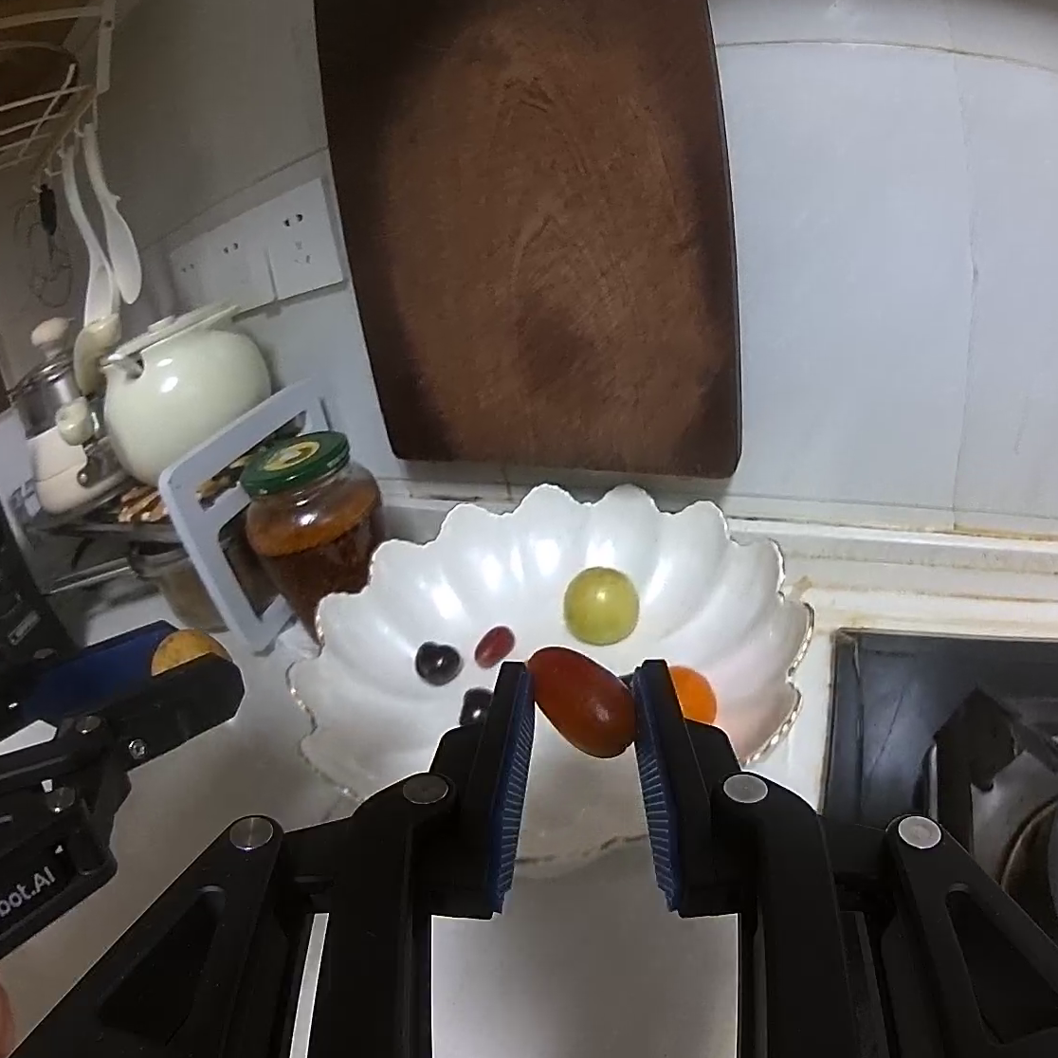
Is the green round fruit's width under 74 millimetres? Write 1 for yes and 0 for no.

1

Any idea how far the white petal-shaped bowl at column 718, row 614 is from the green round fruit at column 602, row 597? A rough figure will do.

73 millimetres

